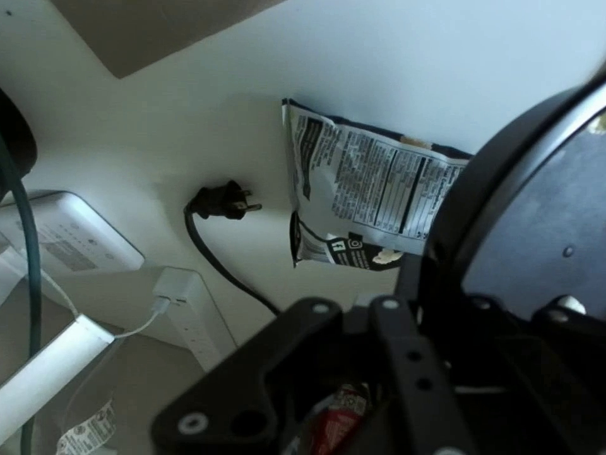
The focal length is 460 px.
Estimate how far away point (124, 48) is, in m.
0.301
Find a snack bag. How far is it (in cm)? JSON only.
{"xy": [373, 182], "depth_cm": 29.1}
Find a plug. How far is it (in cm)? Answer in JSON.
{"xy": [220, 200], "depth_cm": 37.8}
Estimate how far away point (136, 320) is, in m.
0.670
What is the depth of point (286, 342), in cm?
10.7
